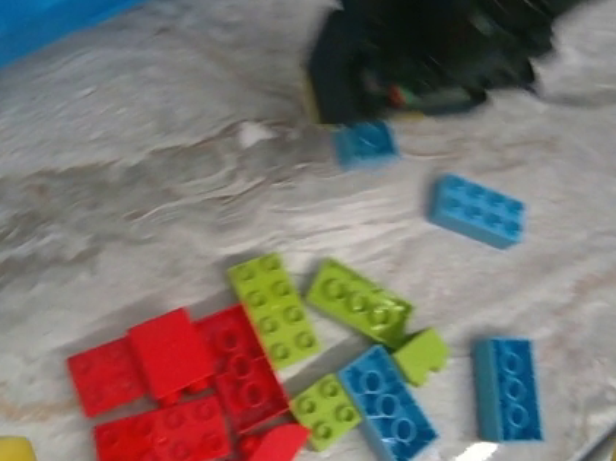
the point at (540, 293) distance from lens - 0.405 meters
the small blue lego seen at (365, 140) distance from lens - 0.364 meters
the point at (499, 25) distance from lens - 0.222 meters
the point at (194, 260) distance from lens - 0.339 meters
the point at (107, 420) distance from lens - 0.295 meters
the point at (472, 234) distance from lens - 0.395 meters
